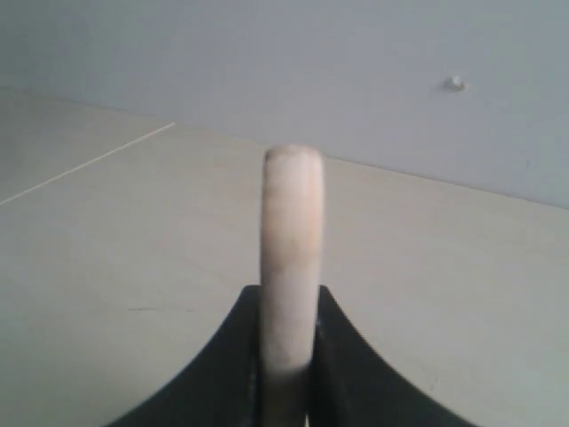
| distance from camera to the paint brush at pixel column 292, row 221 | 7 cm |
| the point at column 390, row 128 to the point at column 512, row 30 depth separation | 13 cm |
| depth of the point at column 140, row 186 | 63 cm |
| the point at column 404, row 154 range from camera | 57 cm |
